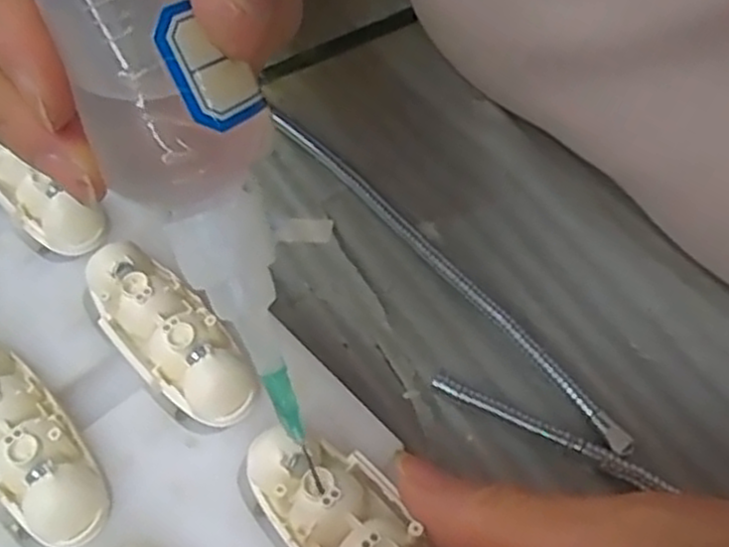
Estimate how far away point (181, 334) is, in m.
0.203
